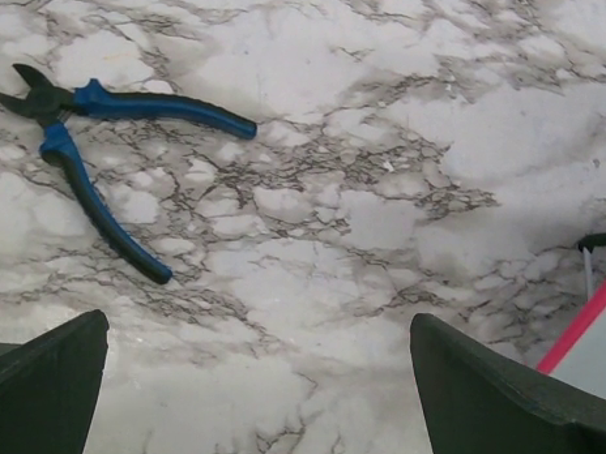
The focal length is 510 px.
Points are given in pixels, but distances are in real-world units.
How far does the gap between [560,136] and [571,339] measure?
0.22 metres

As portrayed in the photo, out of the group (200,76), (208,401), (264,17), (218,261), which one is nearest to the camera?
(208,401)

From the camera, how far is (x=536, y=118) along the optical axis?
1.365 ft

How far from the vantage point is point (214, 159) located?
0.33m

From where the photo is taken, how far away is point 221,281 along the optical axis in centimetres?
31.3

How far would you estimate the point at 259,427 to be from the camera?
298mm

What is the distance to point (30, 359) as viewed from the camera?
0.10 meters

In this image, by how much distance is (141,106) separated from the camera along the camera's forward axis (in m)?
0.31

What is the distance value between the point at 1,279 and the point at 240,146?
164mm

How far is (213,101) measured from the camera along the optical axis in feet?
1.12

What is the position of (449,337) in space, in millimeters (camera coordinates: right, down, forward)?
(34, 26, 120)

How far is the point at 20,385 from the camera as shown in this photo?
95mm

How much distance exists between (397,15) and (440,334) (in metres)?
0.34

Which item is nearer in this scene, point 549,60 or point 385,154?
point 385,154

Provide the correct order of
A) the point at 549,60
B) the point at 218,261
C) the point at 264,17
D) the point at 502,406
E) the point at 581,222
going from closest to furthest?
the point at 502,406
the point at 218,261
the point at 264,17
the point at 581,222
the point at 549,60

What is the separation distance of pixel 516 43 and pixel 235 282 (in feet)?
0.99

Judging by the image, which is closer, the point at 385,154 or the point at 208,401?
the point at 208,401

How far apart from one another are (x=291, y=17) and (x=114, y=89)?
0.14 metres

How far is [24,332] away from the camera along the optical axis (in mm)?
274

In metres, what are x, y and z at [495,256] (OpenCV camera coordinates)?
(0.139, 0.022, 0.374)

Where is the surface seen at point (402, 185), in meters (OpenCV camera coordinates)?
(0.070, -0.028, 0.366)

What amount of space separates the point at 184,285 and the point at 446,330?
21.0 cm

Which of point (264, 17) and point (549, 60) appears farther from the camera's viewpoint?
point (549, 60)
